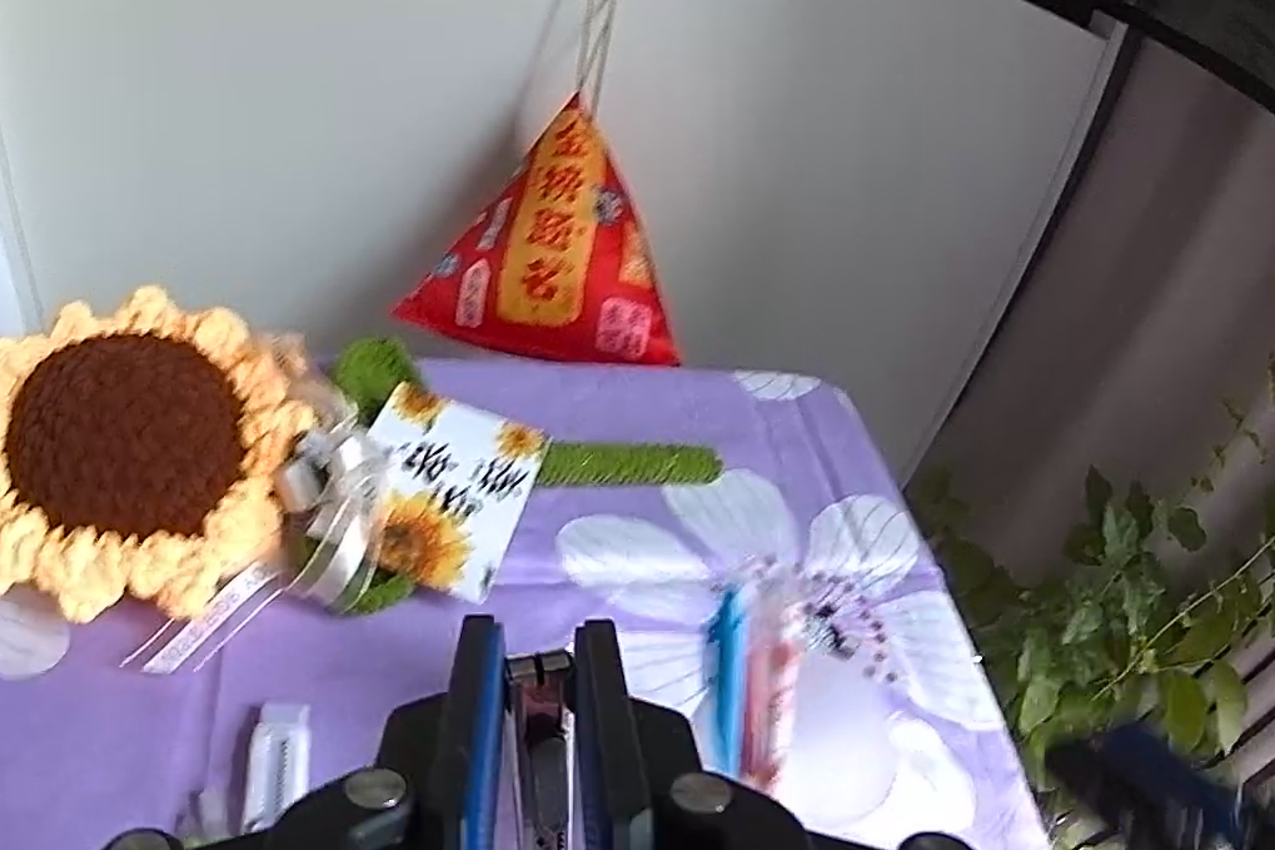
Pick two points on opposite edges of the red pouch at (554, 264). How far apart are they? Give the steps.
True size ≈ 18.2 cm
Edges: (488, 208), (672, 364)
Size in the image = √((672 − 488)² + (364 − 208)²) = 241 px
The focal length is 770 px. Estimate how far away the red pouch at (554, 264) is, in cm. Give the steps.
Depth = focal length × true size / size in the image = 770 × 18.2 / 241 = 58.1 cm
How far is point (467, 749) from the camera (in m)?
0.088
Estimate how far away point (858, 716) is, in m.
0.348
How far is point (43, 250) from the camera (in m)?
0.585
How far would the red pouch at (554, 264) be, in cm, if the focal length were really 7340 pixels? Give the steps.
Depth = focal length × true size / size in the image = 7340 × 18.2 / 241 = 554.3 cm
